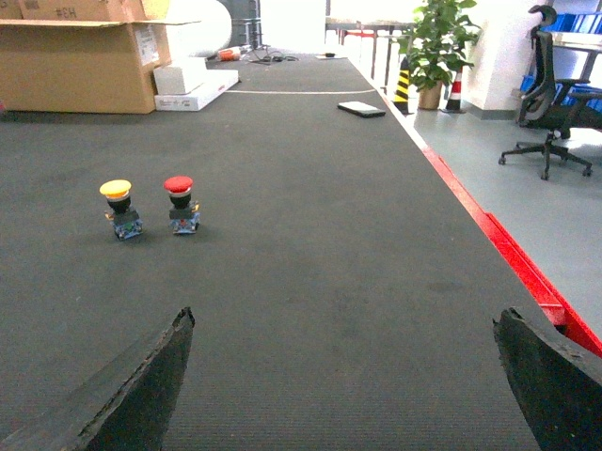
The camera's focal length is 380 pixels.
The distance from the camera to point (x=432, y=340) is 0.386 metres.
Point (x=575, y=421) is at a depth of 0.076 metres.
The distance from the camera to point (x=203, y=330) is 0.396 metres.
